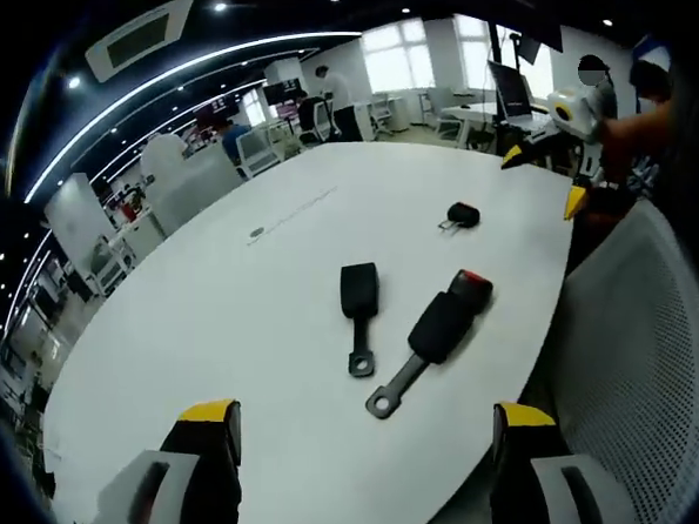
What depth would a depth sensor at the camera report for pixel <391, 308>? 0.314 m
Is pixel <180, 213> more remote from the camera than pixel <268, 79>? no
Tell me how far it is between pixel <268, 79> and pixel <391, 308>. 5.570 m
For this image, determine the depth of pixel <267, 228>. 0.570 m
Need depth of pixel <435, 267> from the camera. 0.349 m
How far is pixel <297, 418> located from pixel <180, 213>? 1.048 m
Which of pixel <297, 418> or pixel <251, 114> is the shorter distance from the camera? pixel <297, 418>
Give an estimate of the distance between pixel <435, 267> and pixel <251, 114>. 5.402 m
